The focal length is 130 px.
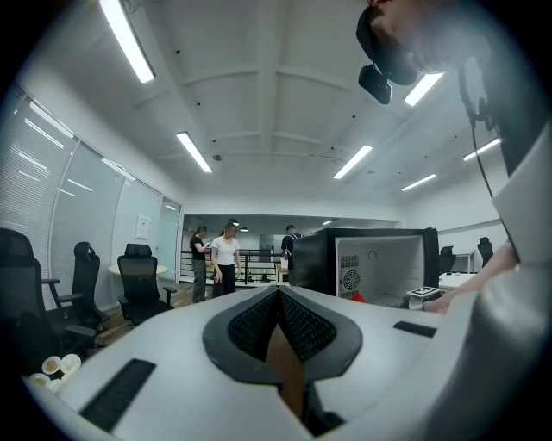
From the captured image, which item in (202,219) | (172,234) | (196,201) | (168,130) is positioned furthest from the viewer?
(202,219)

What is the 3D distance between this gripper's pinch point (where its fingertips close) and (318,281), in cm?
24.7

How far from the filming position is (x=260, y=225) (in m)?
5.506

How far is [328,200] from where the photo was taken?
4.081 m

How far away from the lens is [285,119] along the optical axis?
2.356 m

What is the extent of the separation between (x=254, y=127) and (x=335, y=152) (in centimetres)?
222.4

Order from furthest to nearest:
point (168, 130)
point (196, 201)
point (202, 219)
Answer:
1. point (202, 219)
2. point (196, 201)
3. point (168, 130)

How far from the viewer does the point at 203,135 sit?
8.314 ft

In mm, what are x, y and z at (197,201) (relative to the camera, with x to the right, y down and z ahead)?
(-2412, -617, 3668)

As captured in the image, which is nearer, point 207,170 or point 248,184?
point 207,170

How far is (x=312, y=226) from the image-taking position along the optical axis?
550.6 cm

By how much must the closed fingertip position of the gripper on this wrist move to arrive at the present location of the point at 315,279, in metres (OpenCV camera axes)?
(0.099, 0.105, 0.224)

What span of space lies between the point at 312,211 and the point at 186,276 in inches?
175.50

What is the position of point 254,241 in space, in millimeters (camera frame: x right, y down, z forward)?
(-894, 837, 5433)

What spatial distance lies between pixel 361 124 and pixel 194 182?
15.892 ft

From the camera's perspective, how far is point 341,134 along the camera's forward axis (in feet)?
8.405

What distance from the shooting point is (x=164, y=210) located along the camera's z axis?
277.0 cm

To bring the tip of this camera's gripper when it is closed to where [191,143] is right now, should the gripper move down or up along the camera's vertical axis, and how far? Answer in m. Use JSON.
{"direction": "up", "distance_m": 1.405}

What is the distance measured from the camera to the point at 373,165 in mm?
3376

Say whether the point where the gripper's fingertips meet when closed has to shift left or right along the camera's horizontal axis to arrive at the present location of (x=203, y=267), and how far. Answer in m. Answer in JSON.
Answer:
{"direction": "left", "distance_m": 1.479}

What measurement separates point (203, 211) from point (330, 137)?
13.242 feet

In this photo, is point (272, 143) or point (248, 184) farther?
point (248, 184)

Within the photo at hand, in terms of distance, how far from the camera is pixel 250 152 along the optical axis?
96.89 inches

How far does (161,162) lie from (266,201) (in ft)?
9.863

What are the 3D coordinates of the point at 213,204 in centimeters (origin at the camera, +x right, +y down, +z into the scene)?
(-189.0, -52.5, 371.1)

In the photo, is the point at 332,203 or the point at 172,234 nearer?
the point at 172,234

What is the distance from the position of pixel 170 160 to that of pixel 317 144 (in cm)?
387.0
